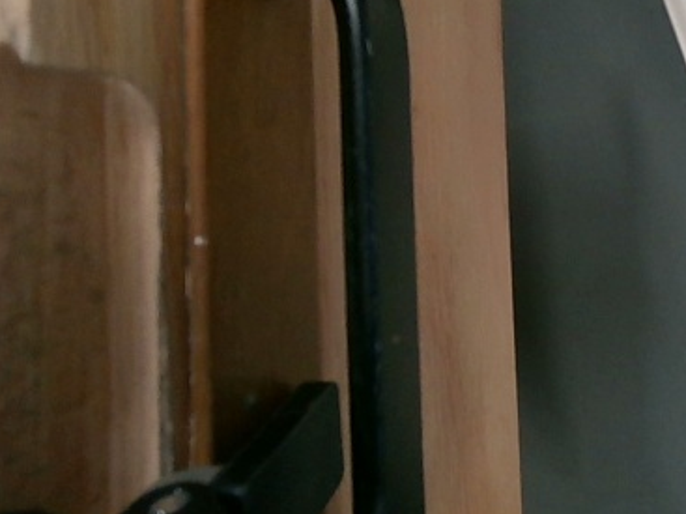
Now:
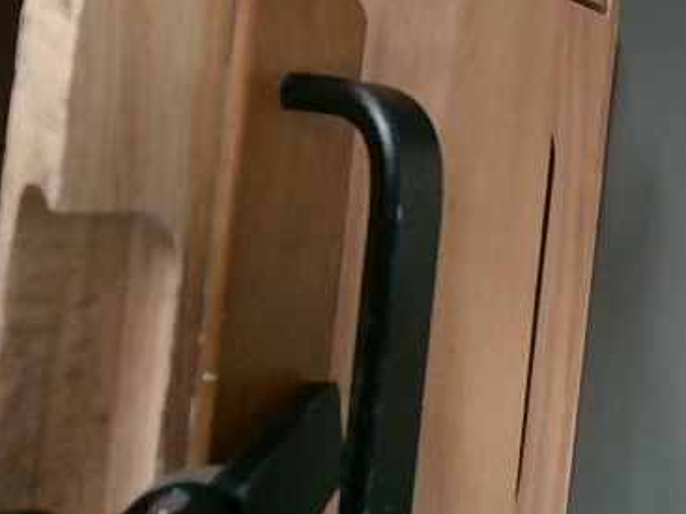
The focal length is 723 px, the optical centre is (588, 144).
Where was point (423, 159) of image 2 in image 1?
moved
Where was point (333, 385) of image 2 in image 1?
on the gripper
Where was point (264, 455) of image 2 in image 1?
on the gripper
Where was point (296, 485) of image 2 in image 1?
on the gripper
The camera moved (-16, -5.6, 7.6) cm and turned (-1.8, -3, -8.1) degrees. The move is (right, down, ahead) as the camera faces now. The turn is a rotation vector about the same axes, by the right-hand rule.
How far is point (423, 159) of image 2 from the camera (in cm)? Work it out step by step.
In image 1: it moved, so can't triangulate
Estimated depth: about 13.8 cm
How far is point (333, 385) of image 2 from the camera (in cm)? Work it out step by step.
In image 1: it moves with the camera, so can't triangulate
Estimated depth: about 13.7 cm
